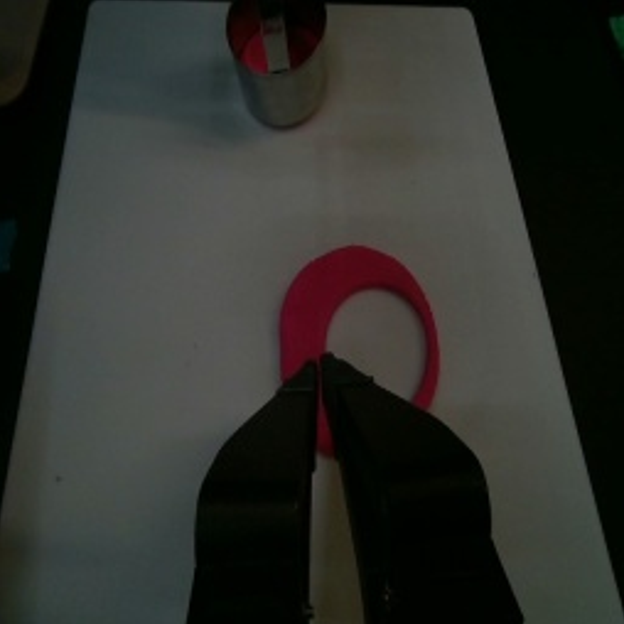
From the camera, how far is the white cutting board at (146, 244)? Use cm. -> 21.6 cm.
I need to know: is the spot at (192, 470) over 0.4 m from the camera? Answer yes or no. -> No.
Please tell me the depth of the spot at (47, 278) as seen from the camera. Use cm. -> 20.7 cm.
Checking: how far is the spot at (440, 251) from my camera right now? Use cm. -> 22.1 cm.
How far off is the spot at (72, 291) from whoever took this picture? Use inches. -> 8.1 in.
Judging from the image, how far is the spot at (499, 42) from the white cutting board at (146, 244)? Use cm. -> 26.7 cm.
